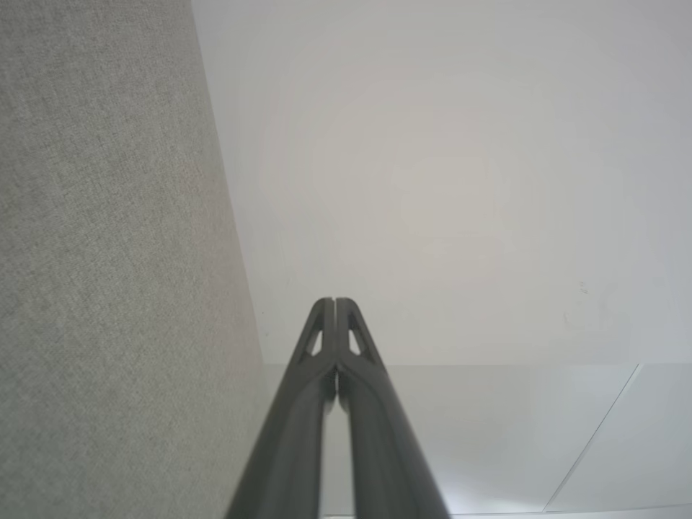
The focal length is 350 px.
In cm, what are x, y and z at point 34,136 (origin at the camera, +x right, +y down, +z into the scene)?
(-13.1, -5.2, 14.0)

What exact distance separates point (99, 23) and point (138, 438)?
0.786 ft

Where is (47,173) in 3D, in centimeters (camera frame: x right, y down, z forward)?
(-13.1, -3.8, 14.6)

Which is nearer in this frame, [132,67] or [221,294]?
[132,67]

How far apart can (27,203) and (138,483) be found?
0.180 meters

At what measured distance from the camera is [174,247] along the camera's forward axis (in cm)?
24.8

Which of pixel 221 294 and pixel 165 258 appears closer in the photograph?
pixel 165 258

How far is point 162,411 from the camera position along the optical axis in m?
0.235

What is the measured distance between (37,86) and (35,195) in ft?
0.154

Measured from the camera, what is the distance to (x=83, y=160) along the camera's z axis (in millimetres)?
166

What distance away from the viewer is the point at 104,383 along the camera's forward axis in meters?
0.183

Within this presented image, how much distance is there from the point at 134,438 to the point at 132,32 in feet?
0.814

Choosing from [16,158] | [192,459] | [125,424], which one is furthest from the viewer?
[192,459]

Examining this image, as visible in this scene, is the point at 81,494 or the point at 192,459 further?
the point at 192,459

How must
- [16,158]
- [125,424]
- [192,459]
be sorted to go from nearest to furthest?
1. [16,158]
2. [125,424]
3. [192,459]

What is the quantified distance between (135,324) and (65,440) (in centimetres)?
6.6

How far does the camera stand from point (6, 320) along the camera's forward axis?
131mm

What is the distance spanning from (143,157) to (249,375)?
0.272m

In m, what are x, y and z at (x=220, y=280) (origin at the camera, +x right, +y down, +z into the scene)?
(-0.117, 0.019, 0.326)

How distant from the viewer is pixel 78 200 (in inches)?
6.44

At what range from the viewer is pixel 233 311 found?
13.95 inches

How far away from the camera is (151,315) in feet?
0.726

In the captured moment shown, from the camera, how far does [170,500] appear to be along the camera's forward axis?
24.9 centimetres
